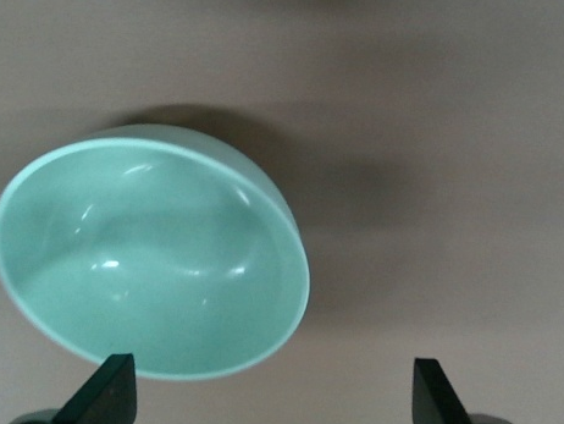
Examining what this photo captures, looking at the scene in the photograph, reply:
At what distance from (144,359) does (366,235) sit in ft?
0.435

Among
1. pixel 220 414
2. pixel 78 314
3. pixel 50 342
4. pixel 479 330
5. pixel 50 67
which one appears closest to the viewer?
pixel 50 67

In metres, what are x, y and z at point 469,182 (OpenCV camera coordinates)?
(0.094, -0.015, 0.232)

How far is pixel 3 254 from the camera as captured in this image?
20.9cm

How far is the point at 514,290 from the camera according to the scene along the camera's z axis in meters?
0.269

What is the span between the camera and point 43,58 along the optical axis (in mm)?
210

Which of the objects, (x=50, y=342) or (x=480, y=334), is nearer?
(x=480, y=334)

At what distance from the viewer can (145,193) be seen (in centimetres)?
23.3

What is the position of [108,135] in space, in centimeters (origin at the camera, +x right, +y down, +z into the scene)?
(-6.8, -3.0, 18.9)

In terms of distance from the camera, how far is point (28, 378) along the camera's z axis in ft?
1.107

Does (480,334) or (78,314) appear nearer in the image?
(78,314)

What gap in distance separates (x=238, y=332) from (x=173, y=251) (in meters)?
0.054

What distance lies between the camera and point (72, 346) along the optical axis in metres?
0.238

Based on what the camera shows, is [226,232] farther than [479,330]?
No

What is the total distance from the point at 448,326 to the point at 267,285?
12.5 cm

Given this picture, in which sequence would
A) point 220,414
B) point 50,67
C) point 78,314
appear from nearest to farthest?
1. point 50,67
2. point 78,314
3. point 220,414

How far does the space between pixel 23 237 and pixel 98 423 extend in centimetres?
11.7

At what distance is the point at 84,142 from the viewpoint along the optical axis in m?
0.178

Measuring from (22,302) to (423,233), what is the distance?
19.8 cm

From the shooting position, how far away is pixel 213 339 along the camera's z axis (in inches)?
9.90

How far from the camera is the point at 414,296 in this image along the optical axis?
27.6 centimetres

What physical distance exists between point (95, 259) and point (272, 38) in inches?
5.58

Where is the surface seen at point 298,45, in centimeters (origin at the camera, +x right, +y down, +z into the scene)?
(0.7, -7.1, 20.0)
